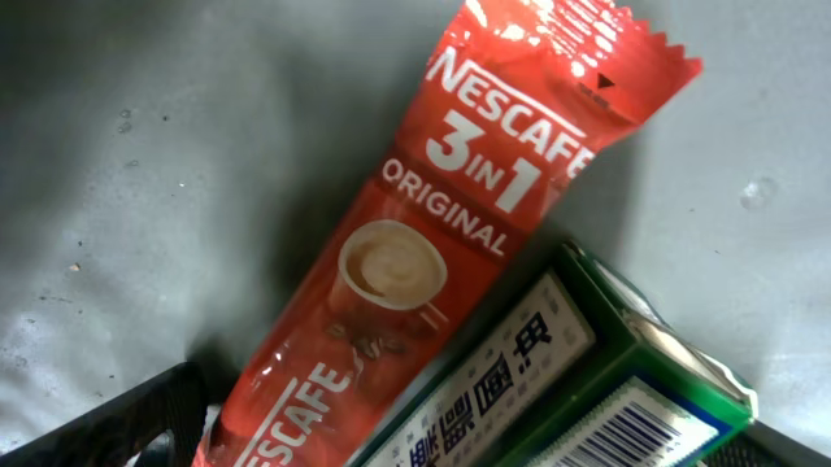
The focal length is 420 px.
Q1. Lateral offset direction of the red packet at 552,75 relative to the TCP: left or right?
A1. Right.

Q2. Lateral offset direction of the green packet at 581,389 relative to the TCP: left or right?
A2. Right.

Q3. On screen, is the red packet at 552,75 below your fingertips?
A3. No.

